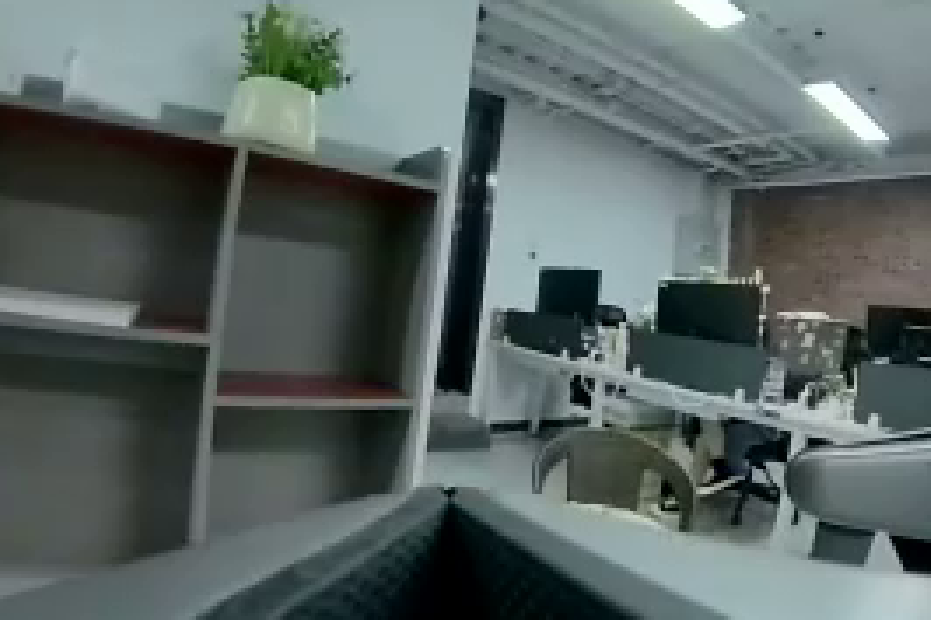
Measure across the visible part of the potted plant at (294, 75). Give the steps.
Physical size ≈ 11.5 cm
Opposite edges: (241, 67), (338, 83)
Apparent size = sqrt((338 - 241)^2 + (83 - 67)^2) = 98 px
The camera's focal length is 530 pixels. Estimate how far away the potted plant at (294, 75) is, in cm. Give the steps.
Distance = focal length * physical size / apparent size = 530 * 11.5 / 98 = 62.2 cm
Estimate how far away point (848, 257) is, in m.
4.301
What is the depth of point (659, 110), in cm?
425.6
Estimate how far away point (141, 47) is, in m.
0.594
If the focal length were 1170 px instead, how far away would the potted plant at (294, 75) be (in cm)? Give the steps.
Distance = focal length * physical size / apparent size = 1170 * 11.5 / 98 = 137.3 cm
